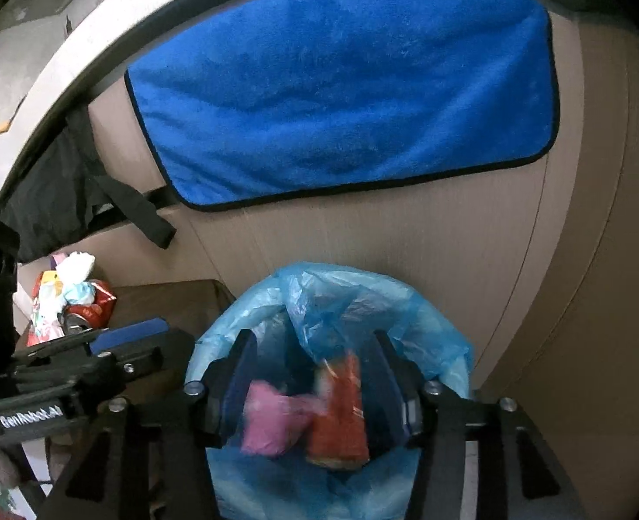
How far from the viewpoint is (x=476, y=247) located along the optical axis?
0.240m

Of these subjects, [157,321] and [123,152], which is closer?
[157,321]

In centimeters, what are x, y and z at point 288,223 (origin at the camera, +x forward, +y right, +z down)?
(24.7, -2.9, -3.4)

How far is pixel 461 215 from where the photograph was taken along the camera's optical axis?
8.68 inches

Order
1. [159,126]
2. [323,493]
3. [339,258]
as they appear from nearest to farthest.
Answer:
[323,493]
[159,126]
[339,258]

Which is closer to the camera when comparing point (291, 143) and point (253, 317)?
point (291, 143)

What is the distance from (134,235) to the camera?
11.06 inches

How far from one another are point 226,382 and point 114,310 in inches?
13.77

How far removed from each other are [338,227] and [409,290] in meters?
0.085

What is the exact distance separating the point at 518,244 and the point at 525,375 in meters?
0.221

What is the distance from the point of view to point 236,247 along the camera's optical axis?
273 mm

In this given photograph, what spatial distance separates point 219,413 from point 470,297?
0.305 meters

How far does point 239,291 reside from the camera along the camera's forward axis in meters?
0.318

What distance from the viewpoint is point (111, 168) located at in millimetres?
215

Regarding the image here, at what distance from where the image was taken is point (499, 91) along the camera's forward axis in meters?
0.134

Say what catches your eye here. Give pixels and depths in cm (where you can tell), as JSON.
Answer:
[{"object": "blue plastic bag", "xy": [423, 320], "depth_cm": 19.0}, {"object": "low brown stool", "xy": [172, 302], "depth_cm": 29.3}, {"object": "pink wrapper", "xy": [268, 425]}, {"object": "crumpled tissue", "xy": [75, 267]}, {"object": "red wrapper", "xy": [339, 420]}, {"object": "blue towel", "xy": [343, 96], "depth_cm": 15.9}]

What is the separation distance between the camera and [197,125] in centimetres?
17.8

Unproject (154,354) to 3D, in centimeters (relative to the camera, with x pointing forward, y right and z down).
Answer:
(10.5, -7.8, 4.4)
